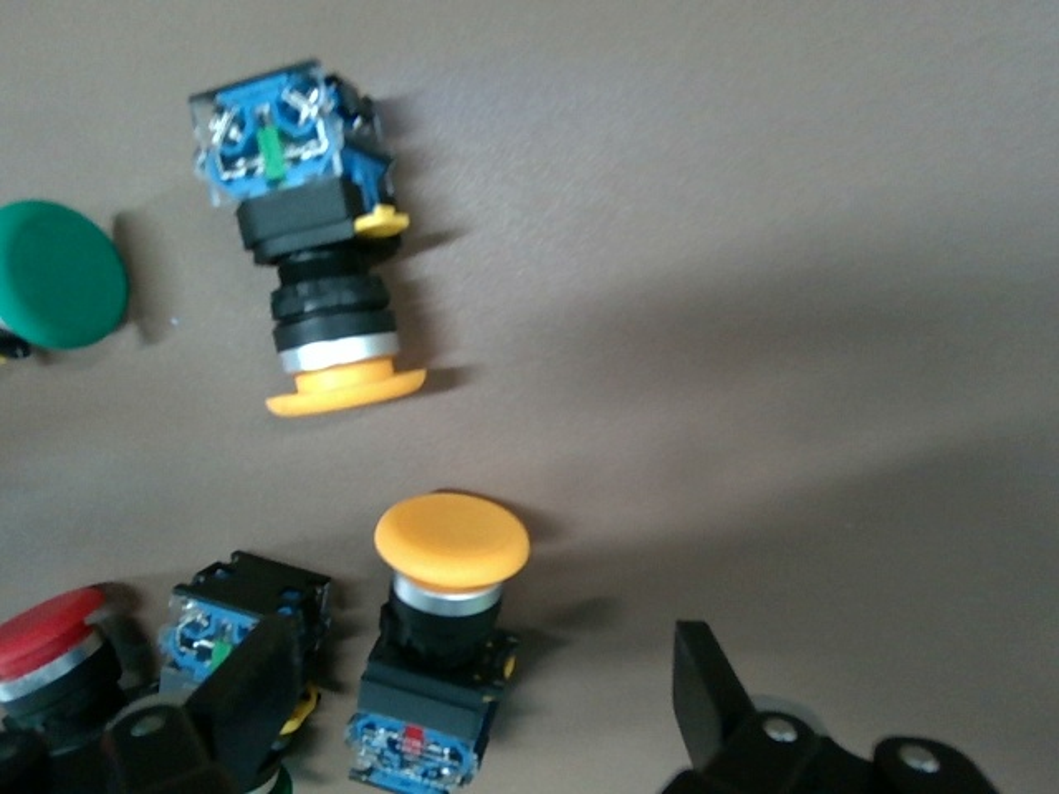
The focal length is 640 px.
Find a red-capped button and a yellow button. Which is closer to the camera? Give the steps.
Red-capped button: at (38, 636), depth ~ 18.2 cm
Yellow button: at (450, 541), depth ~ 15.6 cm
Comparison: 15.6 < 18.2
Closer to the camera: yellow button
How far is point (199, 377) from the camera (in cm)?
18.8
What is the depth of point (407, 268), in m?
0.170
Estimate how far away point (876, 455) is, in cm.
15.9
